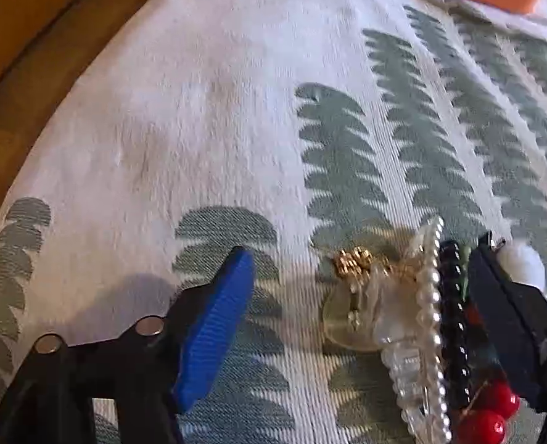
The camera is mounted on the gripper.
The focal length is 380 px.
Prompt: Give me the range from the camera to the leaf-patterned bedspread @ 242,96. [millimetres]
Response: 218 mm

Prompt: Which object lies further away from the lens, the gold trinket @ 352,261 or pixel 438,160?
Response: Pixel 438,160

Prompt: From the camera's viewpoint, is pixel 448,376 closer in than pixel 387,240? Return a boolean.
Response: True

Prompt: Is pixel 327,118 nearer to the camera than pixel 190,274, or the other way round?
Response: Pixel 190,274

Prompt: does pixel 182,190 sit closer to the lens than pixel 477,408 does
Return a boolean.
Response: False

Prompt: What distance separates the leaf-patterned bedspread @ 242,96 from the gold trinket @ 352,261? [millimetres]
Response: 118 mm

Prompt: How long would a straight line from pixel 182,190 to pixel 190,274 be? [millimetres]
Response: 44 mm

